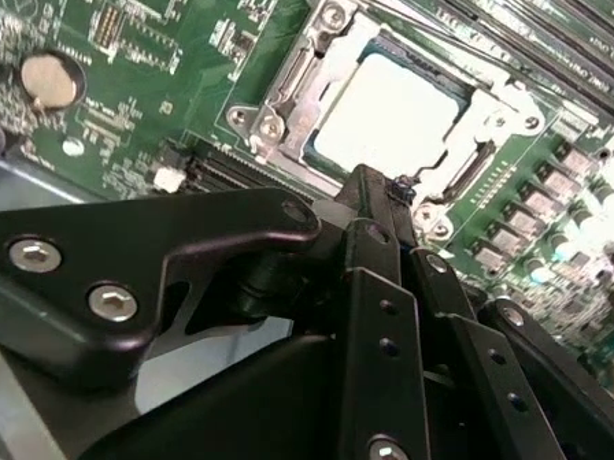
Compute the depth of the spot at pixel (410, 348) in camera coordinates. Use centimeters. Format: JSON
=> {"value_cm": 8.4}
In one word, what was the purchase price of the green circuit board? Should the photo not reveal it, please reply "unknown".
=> Unknown
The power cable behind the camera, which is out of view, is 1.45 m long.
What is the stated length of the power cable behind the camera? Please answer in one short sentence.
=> The power cable is stated to be 1.45 m long.
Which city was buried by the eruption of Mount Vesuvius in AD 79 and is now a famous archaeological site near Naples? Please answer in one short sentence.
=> The city was Pompeii.
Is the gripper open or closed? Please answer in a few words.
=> It appears mostly closed.
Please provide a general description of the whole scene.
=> A black mechanical gripper with several jointed fingers extends over a green circuit board. A bright, square metal-topped component sits in a metal frame near the fingertips, with long slots and rows of small electronic components around it.
